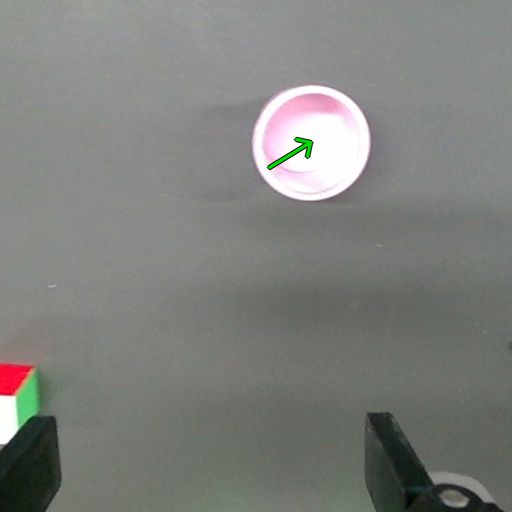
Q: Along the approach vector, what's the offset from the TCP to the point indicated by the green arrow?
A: Around 13.7 inches
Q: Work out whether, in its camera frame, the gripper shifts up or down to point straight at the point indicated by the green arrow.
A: Up
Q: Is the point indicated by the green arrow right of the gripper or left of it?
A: Right
